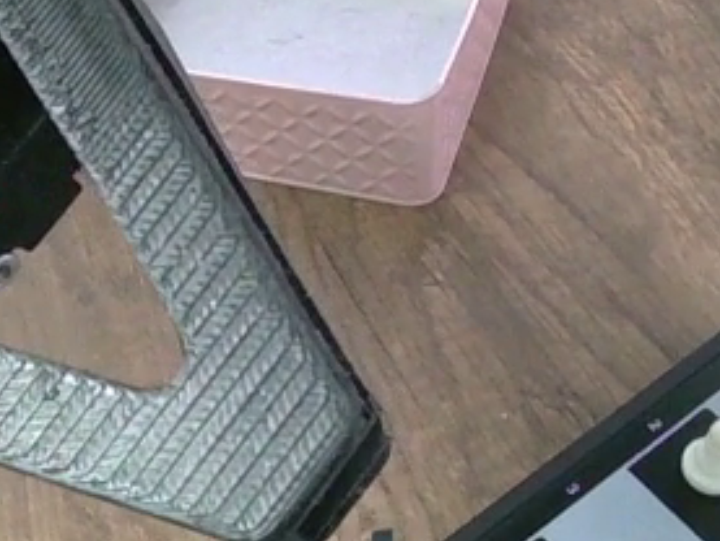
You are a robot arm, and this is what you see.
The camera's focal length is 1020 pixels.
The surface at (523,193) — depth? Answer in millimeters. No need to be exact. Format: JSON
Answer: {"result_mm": 375}
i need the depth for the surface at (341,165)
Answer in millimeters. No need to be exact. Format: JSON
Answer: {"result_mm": 366}
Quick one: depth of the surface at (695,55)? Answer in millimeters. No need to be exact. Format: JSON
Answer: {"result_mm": 415}
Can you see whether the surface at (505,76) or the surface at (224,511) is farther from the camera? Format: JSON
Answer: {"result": "surface at (505,76)"}
